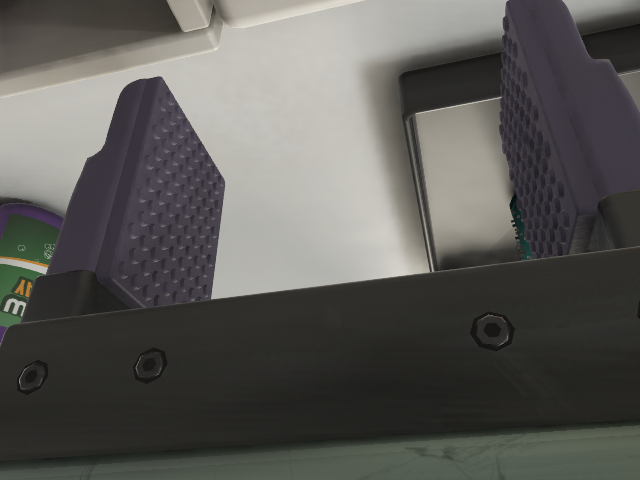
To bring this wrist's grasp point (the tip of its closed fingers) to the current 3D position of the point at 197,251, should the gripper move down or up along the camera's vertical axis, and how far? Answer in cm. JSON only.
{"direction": "down", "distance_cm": 3.4}

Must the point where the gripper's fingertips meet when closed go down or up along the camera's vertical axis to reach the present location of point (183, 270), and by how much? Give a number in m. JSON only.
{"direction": "down", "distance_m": 0.038}

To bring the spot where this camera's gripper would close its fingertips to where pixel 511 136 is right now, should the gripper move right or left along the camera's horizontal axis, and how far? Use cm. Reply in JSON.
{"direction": "right", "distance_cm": 3.6}

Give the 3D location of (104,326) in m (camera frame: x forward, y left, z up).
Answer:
(0.076, 0.030, -0.012)

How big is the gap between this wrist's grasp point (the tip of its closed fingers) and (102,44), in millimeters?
77

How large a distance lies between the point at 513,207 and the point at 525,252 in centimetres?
3.0

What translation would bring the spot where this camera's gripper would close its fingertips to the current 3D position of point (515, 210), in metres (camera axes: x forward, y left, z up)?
(0.157, -0.098, -0.016)

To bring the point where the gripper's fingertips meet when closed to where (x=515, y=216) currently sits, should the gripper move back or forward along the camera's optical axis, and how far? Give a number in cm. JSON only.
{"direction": "forward", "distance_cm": 15.7}

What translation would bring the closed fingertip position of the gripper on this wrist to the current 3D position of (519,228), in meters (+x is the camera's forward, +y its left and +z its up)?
(0.151, -0.098, -0.026)

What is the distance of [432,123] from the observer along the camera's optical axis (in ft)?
0.803

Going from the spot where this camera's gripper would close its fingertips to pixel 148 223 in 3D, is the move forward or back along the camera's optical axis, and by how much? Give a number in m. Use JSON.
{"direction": "back", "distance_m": 0.022}

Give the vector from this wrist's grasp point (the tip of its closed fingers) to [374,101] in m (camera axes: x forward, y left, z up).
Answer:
(0.111, -0.019, 0.029)

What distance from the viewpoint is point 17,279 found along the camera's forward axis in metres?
0.271

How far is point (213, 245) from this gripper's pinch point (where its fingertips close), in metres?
0.046

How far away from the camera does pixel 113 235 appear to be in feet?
0.313

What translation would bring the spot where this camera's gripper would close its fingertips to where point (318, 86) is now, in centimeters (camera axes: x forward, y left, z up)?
(10.3, 0.6, 3.4)

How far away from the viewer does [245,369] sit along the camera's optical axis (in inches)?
2.64

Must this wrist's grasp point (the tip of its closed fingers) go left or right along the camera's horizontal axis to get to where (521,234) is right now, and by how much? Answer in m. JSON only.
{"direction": "right", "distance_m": 0.097}
